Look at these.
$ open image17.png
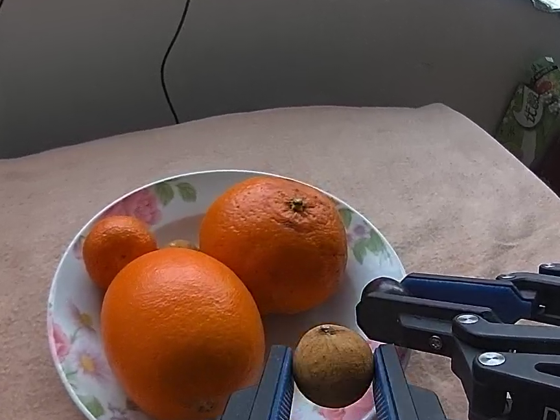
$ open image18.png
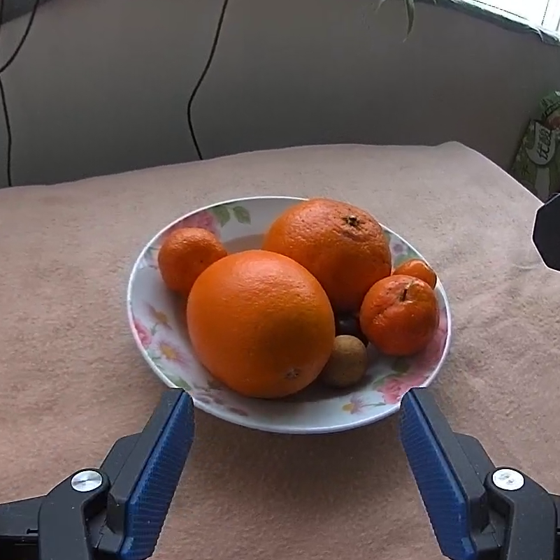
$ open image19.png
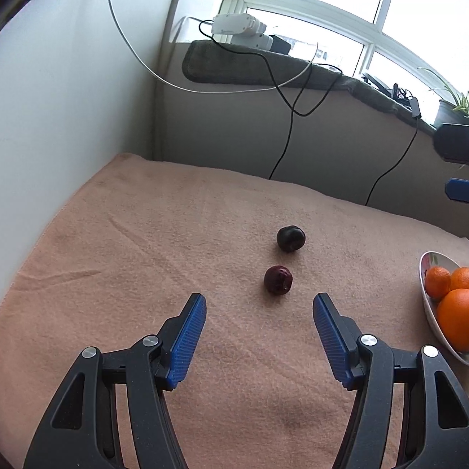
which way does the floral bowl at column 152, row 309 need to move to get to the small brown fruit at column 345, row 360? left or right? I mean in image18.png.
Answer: right
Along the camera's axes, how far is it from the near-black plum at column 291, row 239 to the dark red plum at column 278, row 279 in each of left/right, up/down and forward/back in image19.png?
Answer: left: 0.6 inches, down: 1.3 inches, back: 1.4 inches
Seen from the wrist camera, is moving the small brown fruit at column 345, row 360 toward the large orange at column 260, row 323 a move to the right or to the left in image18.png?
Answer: left
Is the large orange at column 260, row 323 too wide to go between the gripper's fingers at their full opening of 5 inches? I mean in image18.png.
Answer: no
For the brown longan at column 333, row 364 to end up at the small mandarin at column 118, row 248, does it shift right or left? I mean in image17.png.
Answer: left
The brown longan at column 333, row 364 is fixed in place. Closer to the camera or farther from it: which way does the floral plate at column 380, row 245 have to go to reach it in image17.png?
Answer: closer
